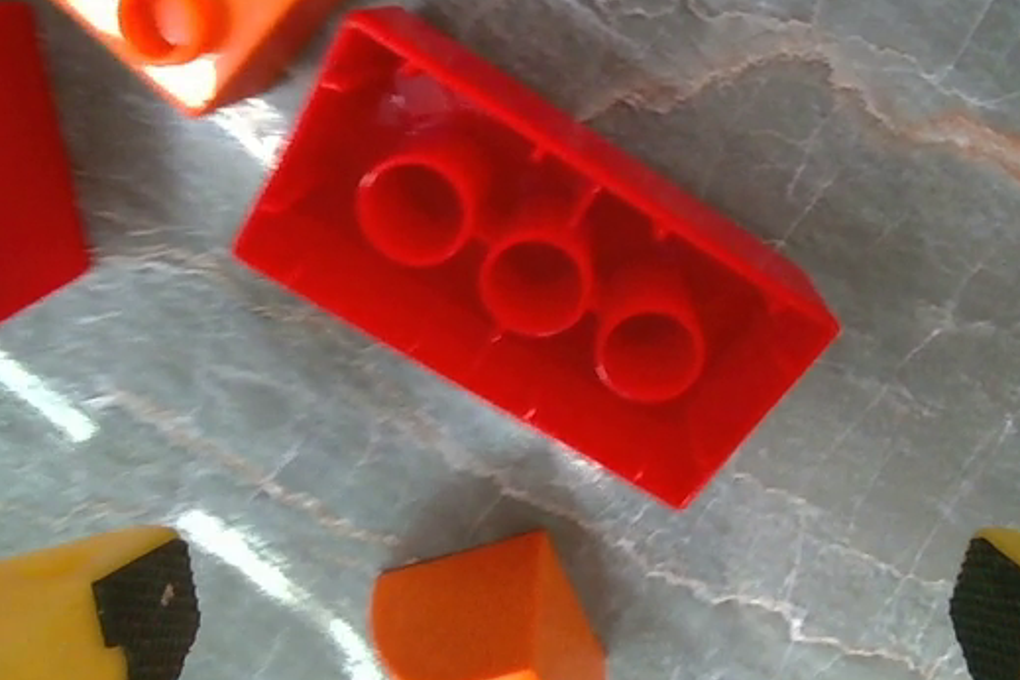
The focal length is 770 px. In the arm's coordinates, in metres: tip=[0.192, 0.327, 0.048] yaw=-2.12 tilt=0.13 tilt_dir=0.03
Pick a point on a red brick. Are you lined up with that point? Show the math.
Red brick: at (533, 252)
Going straight down, the gripper lands at: (585, 435)
Gap right in the image ≈ -0.006 m
Gap up in the image ≈ 0.036 m
Image right, in the arm's axes = (cos(yaw), sin(yaw)) = (cos(-2.12), sin(-2.12)) = (-0.522, -0.853)
Image up, in the arm's axes = (-sin(yaw), cos(yaw)) = (0.853, -0.522)
Move = gap right × image right + gap up × image up = -0.006 × (-0.522, -0.853) + 0.036 × (0.853, -0.522) = (0.034, -0.014) m
Target = tip + move = (0.192, 0.327) + (0.034, -0.014) = (0.226, 0.313) m
Distance to move = √(0.034² + (-0.014)²) = 0.037 m
Lined up (within 0.02 m)? 0.037 ≥ 0.02, so no
